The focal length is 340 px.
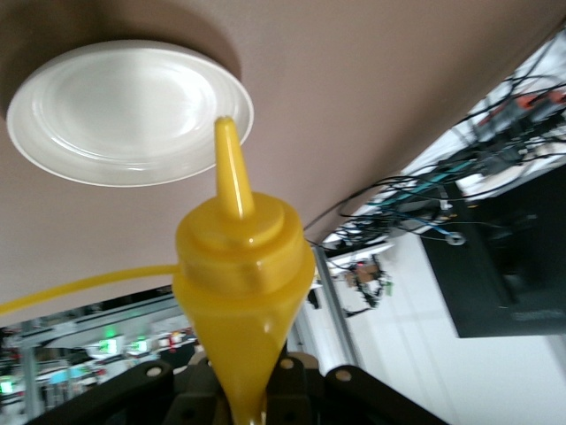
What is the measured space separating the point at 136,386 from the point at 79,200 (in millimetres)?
411

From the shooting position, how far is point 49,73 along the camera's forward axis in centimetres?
23.0

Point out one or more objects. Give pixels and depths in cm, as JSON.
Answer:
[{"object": "bottle", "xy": [243, 275], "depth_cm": 9.6}]

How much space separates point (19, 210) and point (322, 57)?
1.328ft

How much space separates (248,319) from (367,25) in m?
0.307

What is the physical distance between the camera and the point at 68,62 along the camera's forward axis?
0.224 m

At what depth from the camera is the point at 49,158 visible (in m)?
0.315

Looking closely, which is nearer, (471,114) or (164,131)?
(164,131)

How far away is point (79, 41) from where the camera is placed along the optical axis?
23.6 cm

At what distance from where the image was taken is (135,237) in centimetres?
62.9

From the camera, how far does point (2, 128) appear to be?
0.956 feet

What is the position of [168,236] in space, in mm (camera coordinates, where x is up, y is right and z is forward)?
(-46, -232, 679)

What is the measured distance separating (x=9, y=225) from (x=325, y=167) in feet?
1.534

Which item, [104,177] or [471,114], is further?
[471,114]

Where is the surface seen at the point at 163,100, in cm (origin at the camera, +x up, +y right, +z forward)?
(10.4, -11.2, 31.2)

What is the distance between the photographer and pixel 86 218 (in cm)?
49.5

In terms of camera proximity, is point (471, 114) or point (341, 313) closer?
point (471, 114)

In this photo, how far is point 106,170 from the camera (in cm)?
37.1
